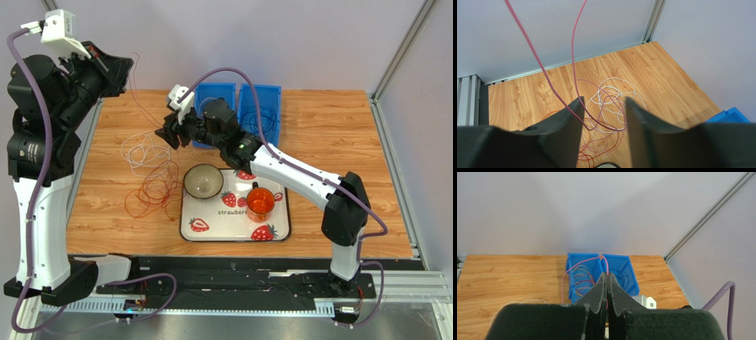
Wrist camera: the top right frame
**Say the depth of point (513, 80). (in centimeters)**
It's roughly 53.2 cm from the lens.

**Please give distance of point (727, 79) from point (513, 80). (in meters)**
It comes to 0.711 m.

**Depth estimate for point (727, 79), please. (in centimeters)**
Roughly 46.8 cm.

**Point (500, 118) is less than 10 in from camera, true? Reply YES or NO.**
NO

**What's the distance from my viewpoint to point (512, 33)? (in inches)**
Point (512, 33) sits about 18.7 in away.

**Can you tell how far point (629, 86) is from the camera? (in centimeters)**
55.1 cm from the camera.

